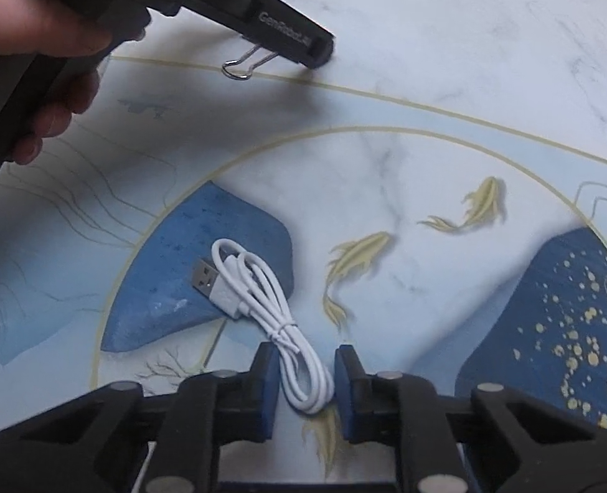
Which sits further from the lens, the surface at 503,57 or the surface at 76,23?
surface at 503,57

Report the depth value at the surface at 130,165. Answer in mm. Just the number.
222

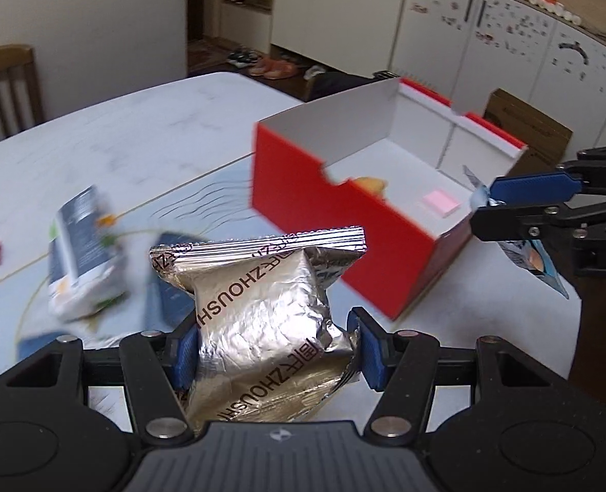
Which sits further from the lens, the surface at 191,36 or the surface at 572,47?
surface at 191,36

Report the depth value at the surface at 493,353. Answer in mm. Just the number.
87

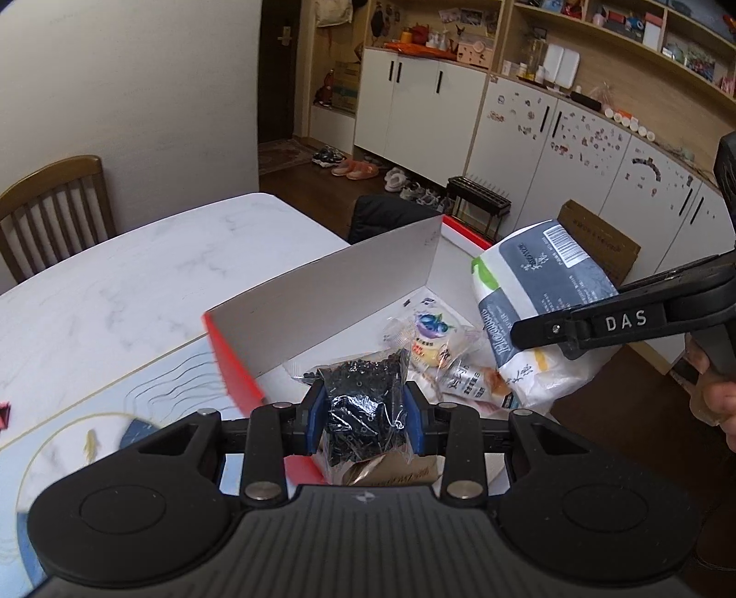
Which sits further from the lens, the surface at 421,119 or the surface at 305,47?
surface at 305,47

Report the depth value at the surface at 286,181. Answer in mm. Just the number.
2275

